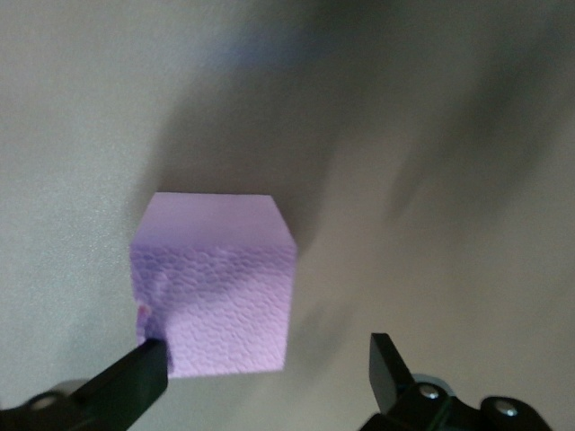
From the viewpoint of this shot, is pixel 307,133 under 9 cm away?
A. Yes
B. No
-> B.
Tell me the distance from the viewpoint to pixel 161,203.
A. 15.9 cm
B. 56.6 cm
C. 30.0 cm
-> A.
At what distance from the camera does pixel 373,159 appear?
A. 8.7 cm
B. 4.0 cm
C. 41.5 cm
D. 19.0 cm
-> D.
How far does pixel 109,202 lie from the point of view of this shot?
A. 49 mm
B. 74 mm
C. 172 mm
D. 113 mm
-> C.
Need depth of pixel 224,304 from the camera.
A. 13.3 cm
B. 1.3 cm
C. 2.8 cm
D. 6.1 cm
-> A.
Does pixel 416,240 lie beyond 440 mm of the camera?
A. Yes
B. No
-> B.
